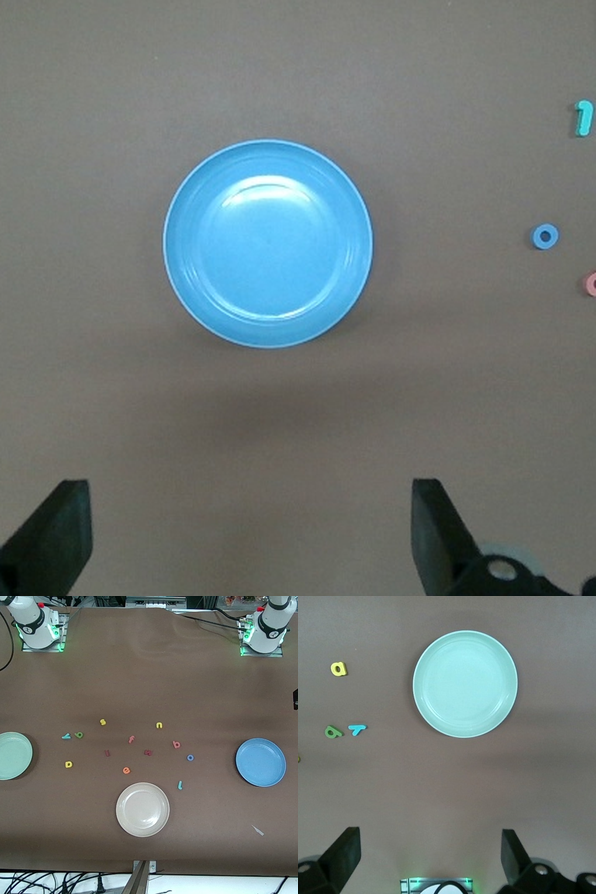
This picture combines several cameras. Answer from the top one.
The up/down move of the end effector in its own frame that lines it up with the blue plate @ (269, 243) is 7 centimeters up.
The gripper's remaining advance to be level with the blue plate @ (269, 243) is 38 centimeters.
